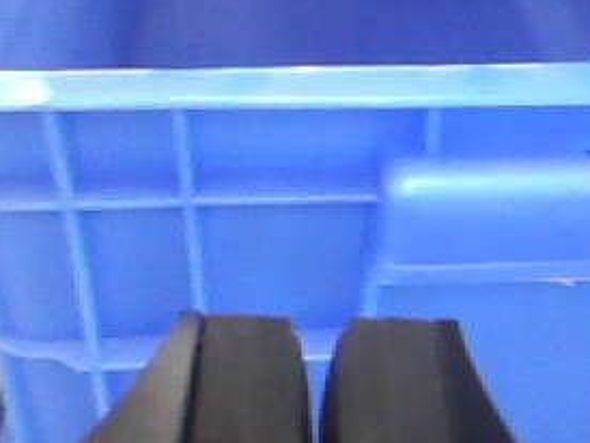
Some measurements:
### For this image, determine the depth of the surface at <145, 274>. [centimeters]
25.2 centimeters

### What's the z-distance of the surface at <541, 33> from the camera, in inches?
22.4 inches

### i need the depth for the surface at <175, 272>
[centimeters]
25.2 centimeters

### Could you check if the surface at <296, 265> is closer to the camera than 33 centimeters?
Yes

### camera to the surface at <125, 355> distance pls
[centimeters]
26.1 centimeters

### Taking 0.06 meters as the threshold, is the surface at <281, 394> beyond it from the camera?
Yes

